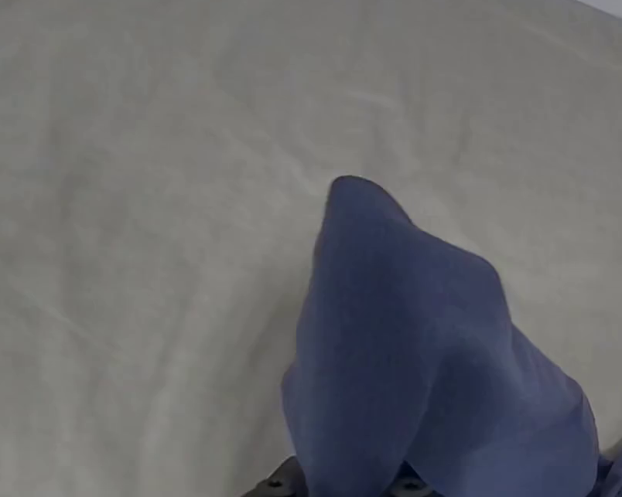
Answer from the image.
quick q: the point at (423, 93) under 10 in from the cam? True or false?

False.

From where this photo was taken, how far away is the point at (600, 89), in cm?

Depth: 49.6 cm.

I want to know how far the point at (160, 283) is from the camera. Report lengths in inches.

9.7 in or so.

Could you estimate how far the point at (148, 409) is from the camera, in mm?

208 mm or so.

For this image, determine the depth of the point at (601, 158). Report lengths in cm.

I'd say 39.2 cm.

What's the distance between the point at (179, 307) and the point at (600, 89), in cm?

It comes to 59.6 cm.

